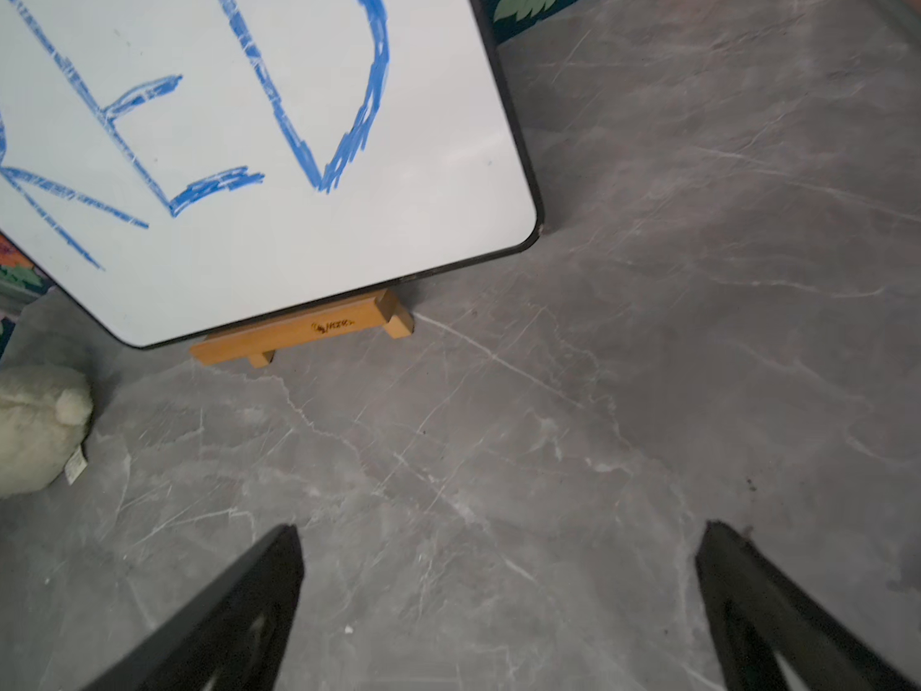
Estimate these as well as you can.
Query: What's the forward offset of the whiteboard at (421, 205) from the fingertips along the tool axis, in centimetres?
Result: 20.0 centimetres forward.
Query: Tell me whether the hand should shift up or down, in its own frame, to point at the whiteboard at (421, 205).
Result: Go up.
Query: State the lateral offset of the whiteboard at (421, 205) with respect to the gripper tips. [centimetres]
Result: Best guess: 4.4 centimetres left.
